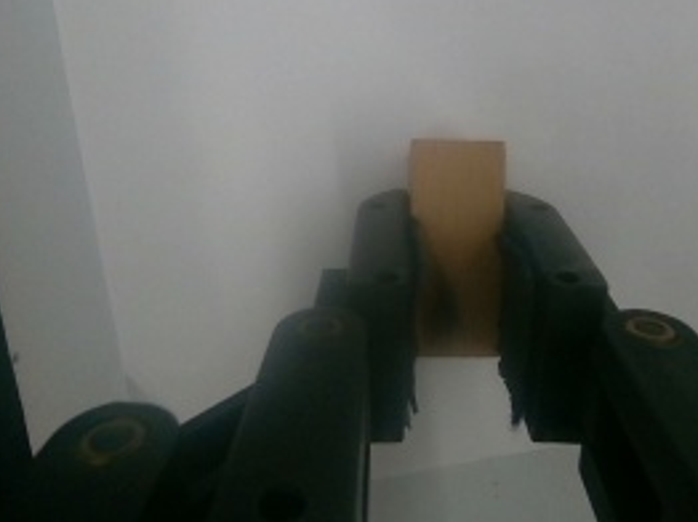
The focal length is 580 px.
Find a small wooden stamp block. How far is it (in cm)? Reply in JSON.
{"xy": [454, 203], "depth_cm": 9.2}
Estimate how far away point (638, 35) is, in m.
0.119
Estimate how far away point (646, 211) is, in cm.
12.1
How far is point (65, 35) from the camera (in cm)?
11.1
